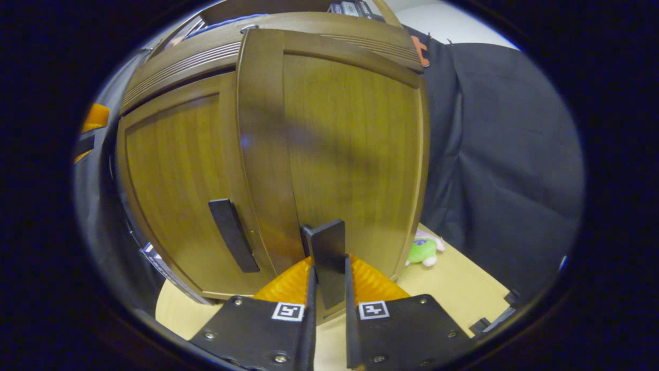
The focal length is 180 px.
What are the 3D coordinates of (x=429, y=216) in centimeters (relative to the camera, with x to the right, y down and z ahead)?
(61.2, 21.6, 89.9)

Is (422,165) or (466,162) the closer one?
(422,165)

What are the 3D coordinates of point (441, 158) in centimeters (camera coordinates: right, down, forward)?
(58.3, -16.1, 74.9)

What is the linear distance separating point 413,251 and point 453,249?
0.206 meters

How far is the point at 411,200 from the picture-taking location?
0.285 meters

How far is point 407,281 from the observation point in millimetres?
412

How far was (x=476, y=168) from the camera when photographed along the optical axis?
2.197 feet

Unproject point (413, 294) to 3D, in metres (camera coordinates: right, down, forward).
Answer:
(0.247, 0.362, 0.356)

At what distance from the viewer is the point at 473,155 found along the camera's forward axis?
681 mm

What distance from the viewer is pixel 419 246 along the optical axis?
17.85 inches

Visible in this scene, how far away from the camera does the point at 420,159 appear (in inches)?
10.03

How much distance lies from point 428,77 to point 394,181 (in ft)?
2.504

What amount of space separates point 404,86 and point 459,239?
1.097 metres

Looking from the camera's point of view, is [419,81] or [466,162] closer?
[419,81]

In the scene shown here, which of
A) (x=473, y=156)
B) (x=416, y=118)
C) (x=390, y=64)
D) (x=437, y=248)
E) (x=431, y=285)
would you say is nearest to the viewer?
(x=390, y=64)

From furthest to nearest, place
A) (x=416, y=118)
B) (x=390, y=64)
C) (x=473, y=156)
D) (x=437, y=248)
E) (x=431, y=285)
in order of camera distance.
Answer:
(x=473, y=156)
(x=437, y=248)
(x=431, y=285)
(x=416, y=118)
(x=390, y=64)

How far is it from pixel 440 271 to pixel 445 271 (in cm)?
2.1

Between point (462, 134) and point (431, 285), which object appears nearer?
point (431, 285)

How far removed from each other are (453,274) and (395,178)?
48.0 cm

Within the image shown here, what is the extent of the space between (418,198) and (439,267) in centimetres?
38.3

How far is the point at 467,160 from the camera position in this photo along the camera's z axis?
2.390ft

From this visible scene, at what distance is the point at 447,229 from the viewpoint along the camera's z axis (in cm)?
90.9

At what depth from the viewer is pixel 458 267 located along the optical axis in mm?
394
